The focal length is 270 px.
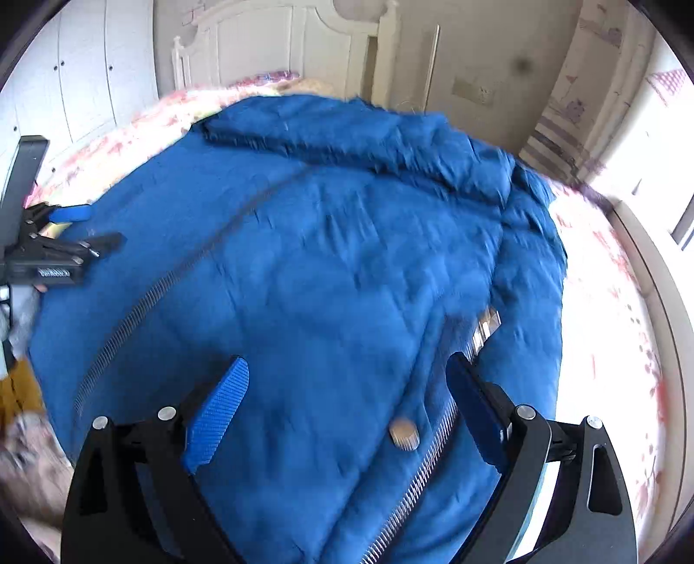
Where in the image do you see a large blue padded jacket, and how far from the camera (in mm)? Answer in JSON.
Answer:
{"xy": [304, 269], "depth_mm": 164}

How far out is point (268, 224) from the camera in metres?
0.19

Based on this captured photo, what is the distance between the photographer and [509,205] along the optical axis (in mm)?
217

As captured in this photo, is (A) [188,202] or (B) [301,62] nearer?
(A) [188,202]

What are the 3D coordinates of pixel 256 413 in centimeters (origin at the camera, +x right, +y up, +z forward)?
(-4.3, -5.8, 11.1)

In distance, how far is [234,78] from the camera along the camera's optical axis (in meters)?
1.08

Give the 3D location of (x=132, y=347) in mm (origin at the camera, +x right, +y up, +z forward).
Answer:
(-129, -35, 119)

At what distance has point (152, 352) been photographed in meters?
0.12

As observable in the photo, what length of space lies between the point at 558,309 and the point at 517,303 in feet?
0.14

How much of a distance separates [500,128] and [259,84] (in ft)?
3.29

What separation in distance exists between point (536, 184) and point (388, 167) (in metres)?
0.19

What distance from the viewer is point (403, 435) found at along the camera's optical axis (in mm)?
112

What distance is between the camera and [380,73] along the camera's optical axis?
85.9 cm

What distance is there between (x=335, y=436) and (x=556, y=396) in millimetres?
142

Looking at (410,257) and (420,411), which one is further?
(410,257)

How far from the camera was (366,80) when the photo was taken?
0.91m

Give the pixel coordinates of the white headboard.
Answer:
(269,38)

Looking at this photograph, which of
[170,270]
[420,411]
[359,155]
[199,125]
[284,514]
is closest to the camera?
[284,514]

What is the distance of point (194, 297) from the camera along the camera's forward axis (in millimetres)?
143
